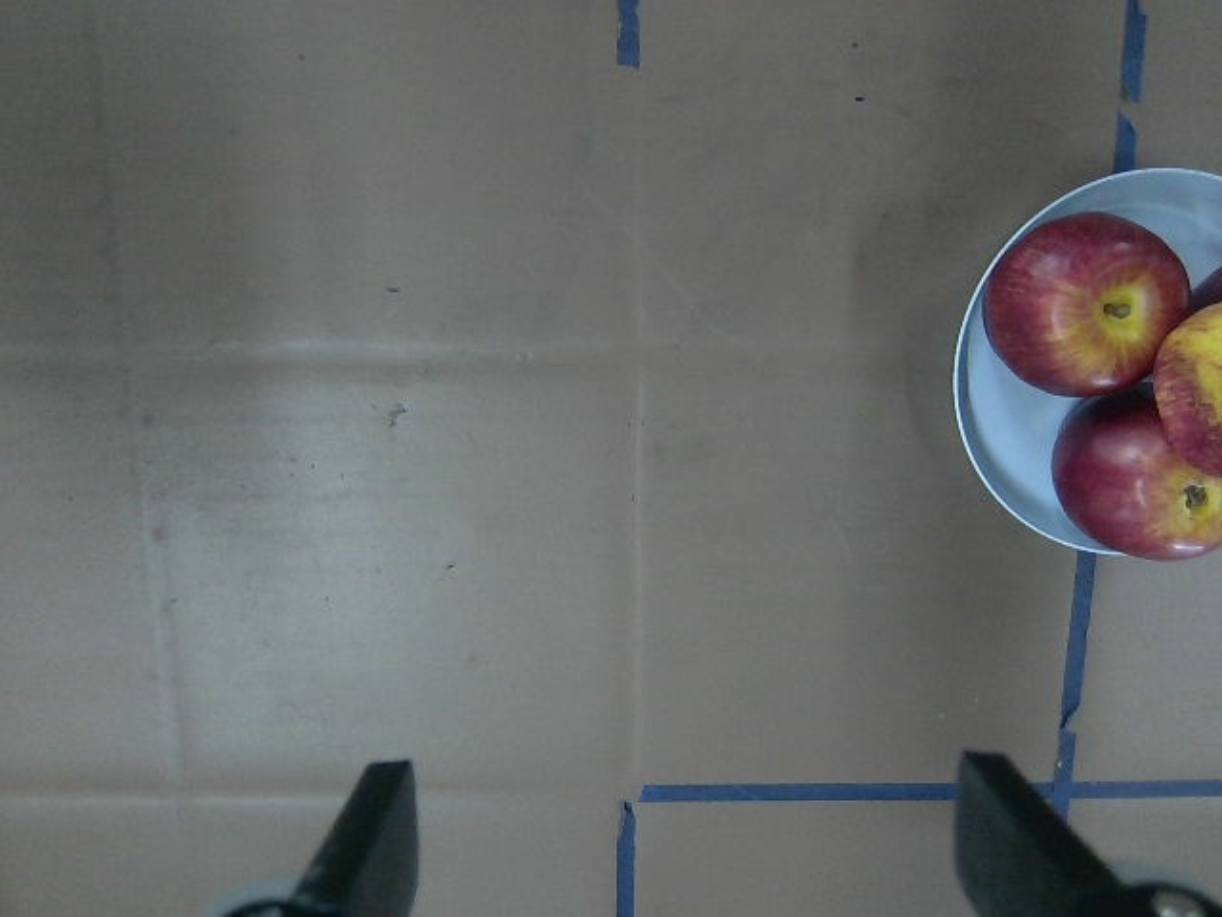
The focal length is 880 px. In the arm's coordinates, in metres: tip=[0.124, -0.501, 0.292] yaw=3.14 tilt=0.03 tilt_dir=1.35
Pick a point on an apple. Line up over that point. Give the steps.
Apple: at (1083, 297)
Going straight down, the gripper lands at: (645, 501)
Gap right in the picture ≈ 0.180 m
Gap up in the picture ≈ 0.096 m
Picture right, in the arm's axes = (cos(yaw), sin(yaw)) = (cos(3.14), sin(3.14)) = (-1.000, 0.002)
Picture up, in the arm's axes = (-sin(yaw), cos(yaw)) = (-0.002, -1.000)
Move = gap right * picture right + gap up * picture up = 0.180 * (-1.000, 0.002) + 0.096 * (-0.002, -1.000) = (-0.180, -0.096) m
New position = tip + move = (0.124, -0.501) + (-0.180, -0.096) = (-0.056, -0.597) m
Length of the move = sqrt((-0.180)^2 + (-0.096)^2) = 0.204 m
Lined up before moving (within 0.02 m)? 0.204 >= 0.02, so no
